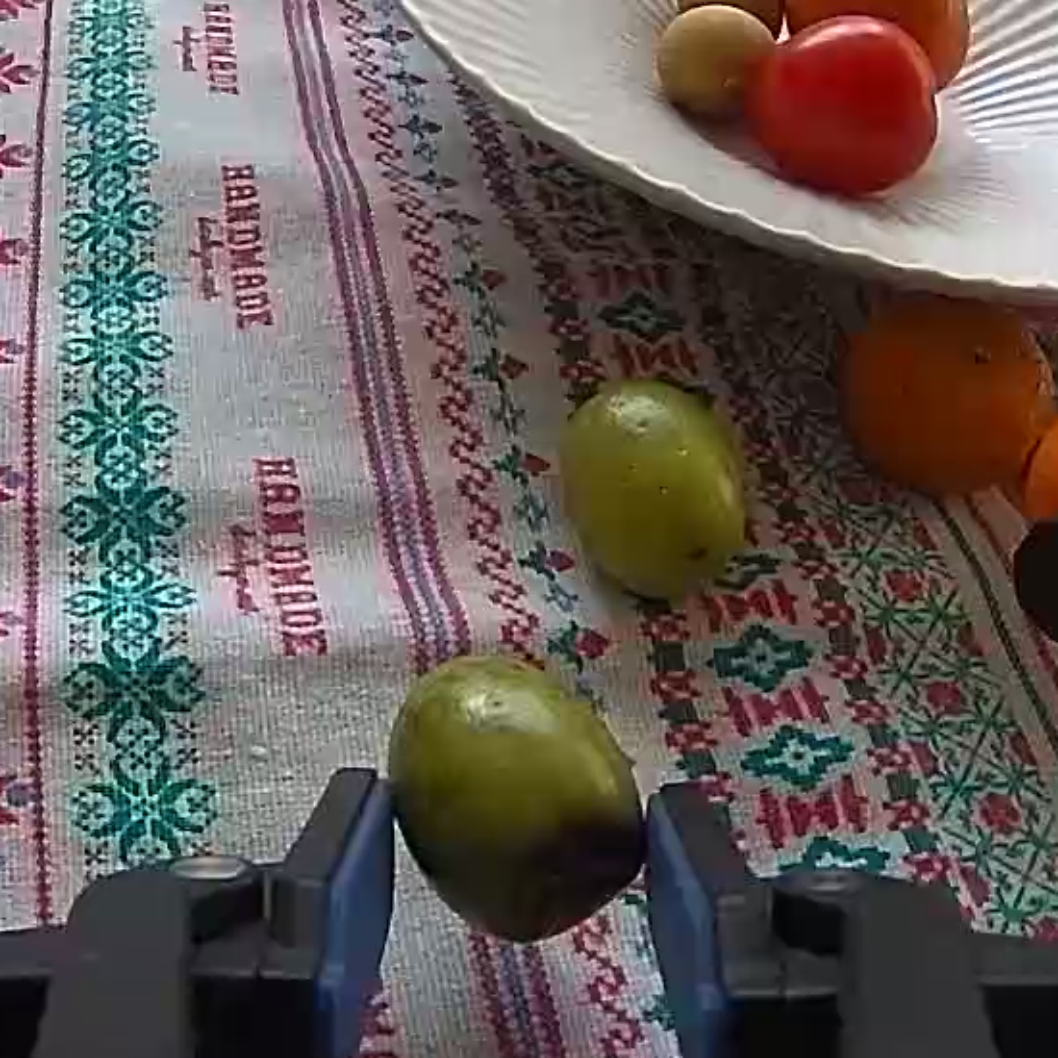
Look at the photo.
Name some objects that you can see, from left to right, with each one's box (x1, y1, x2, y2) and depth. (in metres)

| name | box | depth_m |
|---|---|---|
| small brown fruit | [656, 6, 777, 119] | 0.289 |
| red tomato | [746, 15, 937, 196] | 0.273 |
| orange fruit | [843, 298, 1058, 498] | 0.234 |

